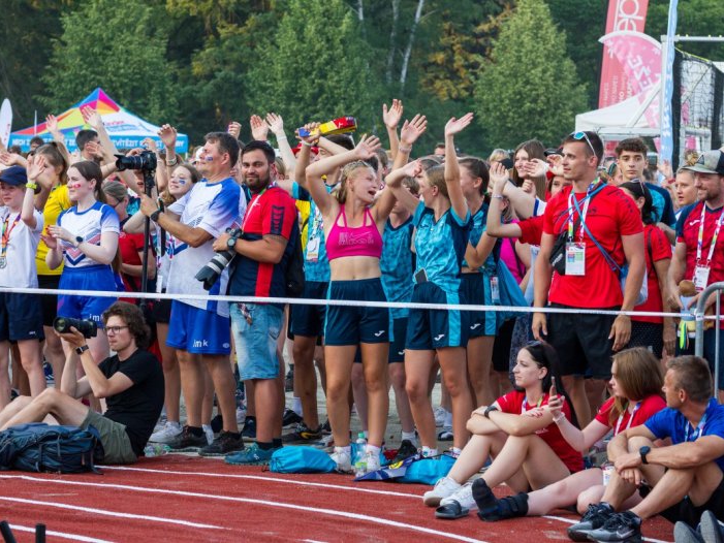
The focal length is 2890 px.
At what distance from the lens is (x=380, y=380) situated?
17886 millimetres

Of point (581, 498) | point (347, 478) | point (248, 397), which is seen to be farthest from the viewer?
point (248, 397)

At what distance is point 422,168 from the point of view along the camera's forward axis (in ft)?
59.4

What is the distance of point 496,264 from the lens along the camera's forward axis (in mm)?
18779

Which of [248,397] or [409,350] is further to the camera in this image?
[248,397]

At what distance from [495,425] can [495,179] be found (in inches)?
116

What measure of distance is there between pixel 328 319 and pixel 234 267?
1.31m

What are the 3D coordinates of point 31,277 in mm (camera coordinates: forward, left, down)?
(20844, 2387, 41)

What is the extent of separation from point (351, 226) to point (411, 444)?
2002mm

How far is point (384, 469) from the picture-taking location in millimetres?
17549

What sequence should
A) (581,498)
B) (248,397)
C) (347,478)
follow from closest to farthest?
(581,498) < (347,478) < (248,397)

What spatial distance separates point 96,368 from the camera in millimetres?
18527

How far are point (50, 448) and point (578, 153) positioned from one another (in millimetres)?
3748

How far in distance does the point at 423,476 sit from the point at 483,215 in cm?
199

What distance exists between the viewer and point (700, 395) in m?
14.2

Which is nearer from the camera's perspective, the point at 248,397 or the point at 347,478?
the point at 347,478

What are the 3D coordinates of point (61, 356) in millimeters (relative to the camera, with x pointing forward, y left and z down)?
(21136, 2201, 624)

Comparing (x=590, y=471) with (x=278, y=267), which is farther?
(x=278, y=267)

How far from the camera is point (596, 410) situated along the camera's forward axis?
18.8 meters

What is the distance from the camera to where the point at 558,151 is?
787 inches

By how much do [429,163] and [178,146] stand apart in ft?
112

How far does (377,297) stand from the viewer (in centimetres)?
1789

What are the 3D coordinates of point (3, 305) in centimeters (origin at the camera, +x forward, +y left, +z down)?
(2086, 259, 24)
